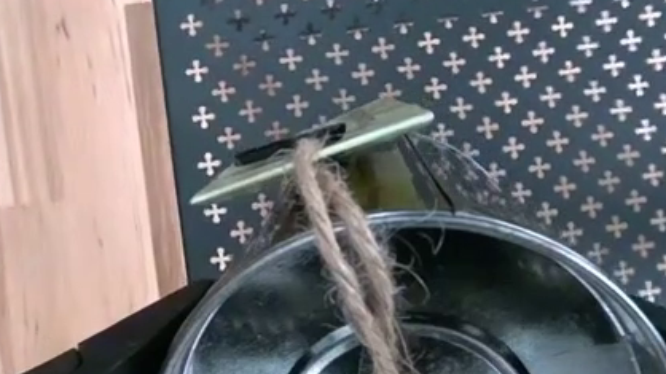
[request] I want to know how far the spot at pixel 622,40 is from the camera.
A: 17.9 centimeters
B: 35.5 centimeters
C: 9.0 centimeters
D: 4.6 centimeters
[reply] A: 17.9 centimeters
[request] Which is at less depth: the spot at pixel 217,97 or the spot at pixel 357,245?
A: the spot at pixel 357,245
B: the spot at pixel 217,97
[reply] A: the spot at pixel 357,245
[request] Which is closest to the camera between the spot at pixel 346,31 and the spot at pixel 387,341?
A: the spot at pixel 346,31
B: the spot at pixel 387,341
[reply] B: the spot at pixel 387,341
